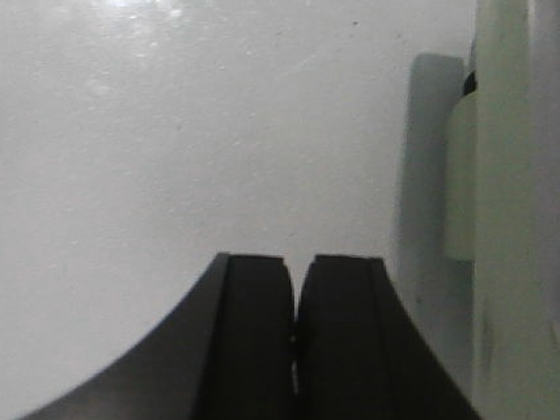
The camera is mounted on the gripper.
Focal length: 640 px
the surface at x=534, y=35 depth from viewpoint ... 12.3 centimetres
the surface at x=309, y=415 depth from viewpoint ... 7.9 centimetres
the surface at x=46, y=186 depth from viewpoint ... 30.2 centimetres
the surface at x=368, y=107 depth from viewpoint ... 34.7 centimetres
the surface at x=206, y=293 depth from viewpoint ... 10.1 centimetres
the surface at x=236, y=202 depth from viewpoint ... 32.3 centimetres
